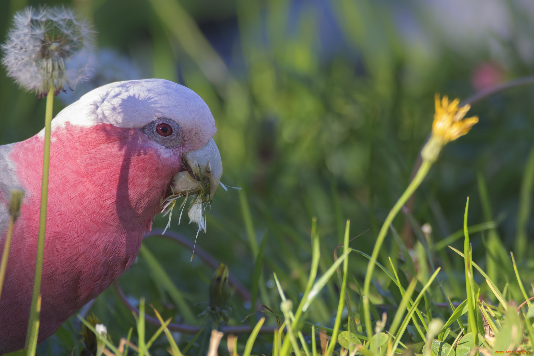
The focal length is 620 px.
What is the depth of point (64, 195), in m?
0.255
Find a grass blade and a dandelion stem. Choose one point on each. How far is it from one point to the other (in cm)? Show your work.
Grass blade: pixel (469, 278), depth ≈ 24.3 cm
Dandelion stem: pixel (41, 224), depth ≈ 22.4 cm
Offset across the image ≈ 16.1 cm
Depth offset = 24.3 − 22.4 = 1.9 cm
Straight-line distance = √(offset across the image² + depth offset²) = √(16.1² + 1.9²) = 16.2 cm
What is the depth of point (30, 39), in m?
0.241
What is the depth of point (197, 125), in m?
0.262
